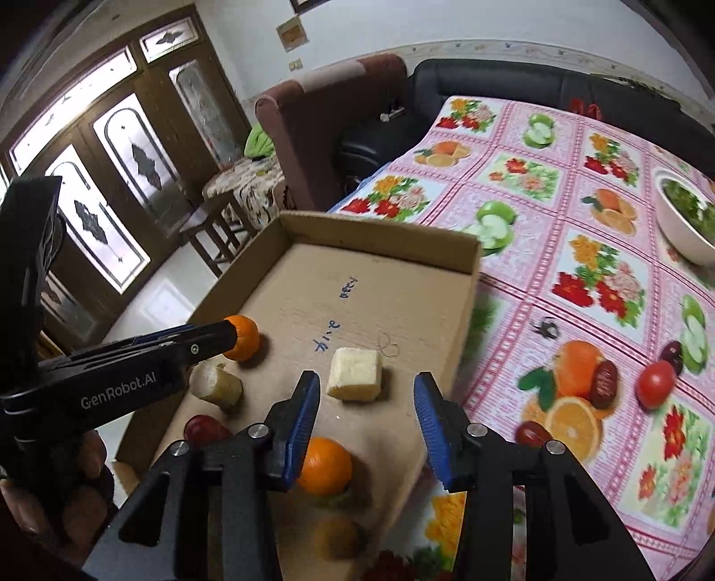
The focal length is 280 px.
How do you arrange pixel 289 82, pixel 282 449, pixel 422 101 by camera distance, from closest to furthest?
pixel 282 449 → pixel 289 82 → pixel 422 101

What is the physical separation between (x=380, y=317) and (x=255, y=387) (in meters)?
0.109

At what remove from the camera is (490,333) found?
0.180 m

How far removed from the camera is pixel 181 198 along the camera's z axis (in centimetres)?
225.9

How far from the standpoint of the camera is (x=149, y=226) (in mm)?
2070

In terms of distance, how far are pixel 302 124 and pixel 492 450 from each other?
1.296 metres

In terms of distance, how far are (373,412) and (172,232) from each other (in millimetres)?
3098

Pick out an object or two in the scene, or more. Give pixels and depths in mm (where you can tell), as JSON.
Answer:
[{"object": "shallow cardboard box", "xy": [380, 233], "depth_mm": 225}, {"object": "pink fruit-print cloth", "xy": [581, 201], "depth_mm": 227}, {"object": "pale cut chunk", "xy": [355, 374], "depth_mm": 154}, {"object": "tomato", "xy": [654, 384]}]

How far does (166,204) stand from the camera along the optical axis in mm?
2144

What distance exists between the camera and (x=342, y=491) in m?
0.122

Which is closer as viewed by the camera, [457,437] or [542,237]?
[457,437]

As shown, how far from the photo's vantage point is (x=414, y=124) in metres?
1.186

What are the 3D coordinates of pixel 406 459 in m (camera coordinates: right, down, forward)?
(0.024, 0.088, 0.141)

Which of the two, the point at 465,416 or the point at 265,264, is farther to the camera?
the point at 265,264

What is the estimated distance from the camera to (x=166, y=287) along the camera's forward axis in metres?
2.002

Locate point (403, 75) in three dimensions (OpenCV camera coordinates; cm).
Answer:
(23.1, -140.0, 120.6)

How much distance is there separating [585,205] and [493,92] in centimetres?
120.0

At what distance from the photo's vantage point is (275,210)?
151.0 cm
